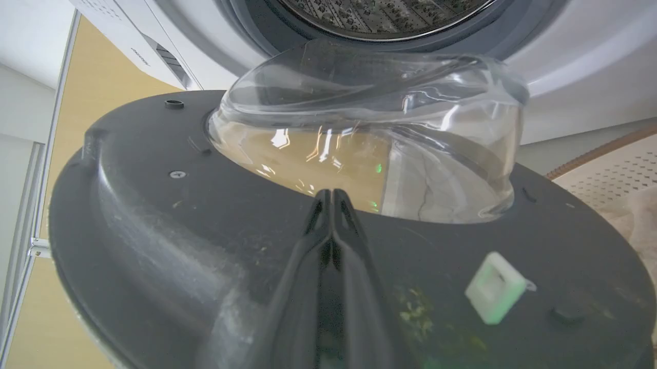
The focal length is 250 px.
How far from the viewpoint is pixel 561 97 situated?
1.051 feet

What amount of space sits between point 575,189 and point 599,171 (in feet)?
0.162

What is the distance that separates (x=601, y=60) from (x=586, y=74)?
2.4 centimetres

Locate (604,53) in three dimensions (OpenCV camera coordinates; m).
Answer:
(0.276, -0.128, 0.236)

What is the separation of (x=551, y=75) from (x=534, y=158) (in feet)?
1.023

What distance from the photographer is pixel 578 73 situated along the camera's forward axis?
271mm

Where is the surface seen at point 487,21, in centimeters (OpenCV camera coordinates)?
(18.1, -18.2, 27.9)

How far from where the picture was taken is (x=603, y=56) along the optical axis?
0.239m

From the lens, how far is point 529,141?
0.512 meters

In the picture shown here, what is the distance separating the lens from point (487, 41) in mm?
282

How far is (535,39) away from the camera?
25.1cm

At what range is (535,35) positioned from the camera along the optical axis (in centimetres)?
24.6

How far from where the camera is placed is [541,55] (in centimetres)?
27.1

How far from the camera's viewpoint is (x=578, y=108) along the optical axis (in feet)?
1.129

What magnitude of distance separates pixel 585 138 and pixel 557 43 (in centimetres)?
30.3

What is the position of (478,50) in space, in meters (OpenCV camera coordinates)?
(0.180, -0.157, 0.296)
